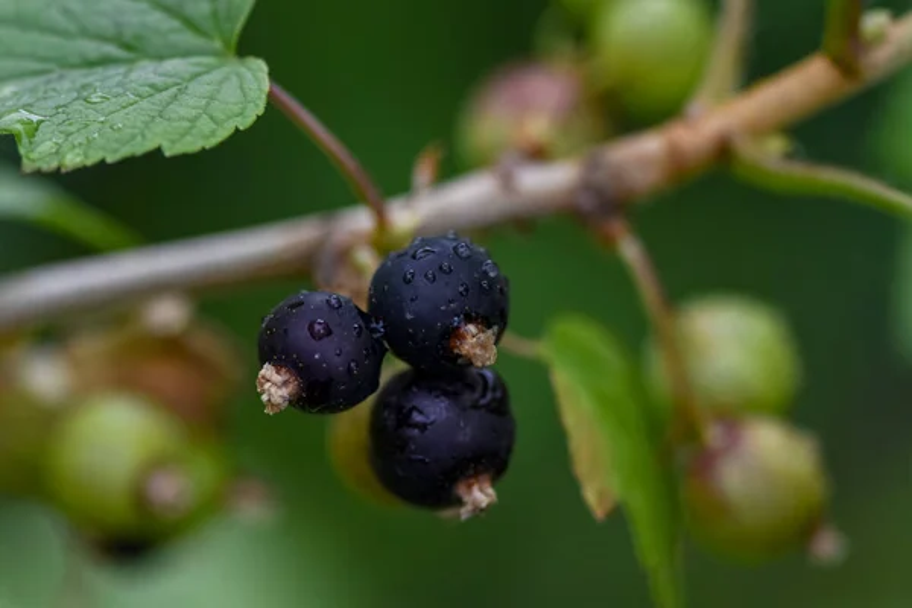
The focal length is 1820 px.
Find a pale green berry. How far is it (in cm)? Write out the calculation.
Position in the image: (731, 356)
Edges: (649, 339), (801, 370)
Size in the image = √((801 - 649)² + (370 - 339)²) = 155 px
Real size ≈ 1.3 cm
Distance from the camera = focal length × real size / size in the image = 1820 × 1.3 / 155 = 15.3 cm
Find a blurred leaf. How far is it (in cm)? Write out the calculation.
Position in the image: (587, 437)
Edges: (558, 361), (604, 517)
Size in the image = √((604 - 558)² + (517 - 361)²) = 163 px
Real size ≈ 1.1 cm
Distance from the camera = focal length × real size / size in the image = 1820 × 1.1 / 163 = 12.3 cm
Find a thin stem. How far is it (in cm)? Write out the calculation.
Position in the image: (660, 326)
Edges: (620, 219), (701, 443)
Size in the image = √((701 - 620)² + (443 - 219)²) = 238 px
Real size ≈ 1.9 cm
Distance from the camera = focal length × real size / size in the image = 1820 × 1.9 / 238 = 14.5 cm
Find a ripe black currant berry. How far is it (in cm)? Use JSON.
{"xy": [443, 438], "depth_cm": 11.2}
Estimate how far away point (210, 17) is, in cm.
12.1
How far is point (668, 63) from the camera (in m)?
0.162
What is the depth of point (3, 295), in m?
0.152
